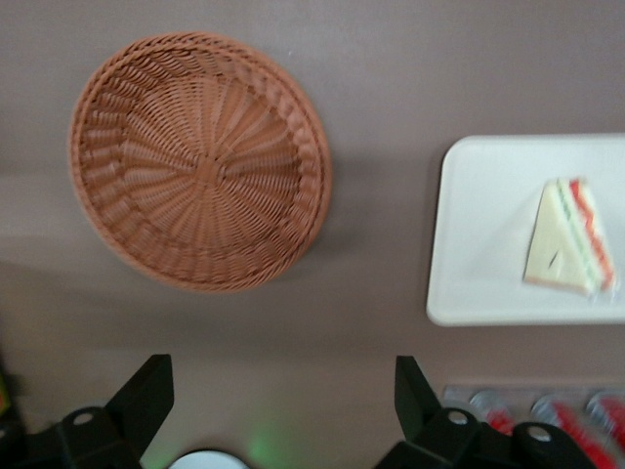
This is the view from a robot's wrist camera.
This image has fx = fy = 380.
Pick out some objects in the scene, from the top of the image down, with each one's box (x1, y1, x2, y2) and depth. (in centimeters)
- brown wicker basket: [69, 32, 331, 291], 46.0 cm
- white rectangular tray: [427, 134, 625, 325], 48.7 cm
- red can: [471, 390, 515, 436], 59.6 cm

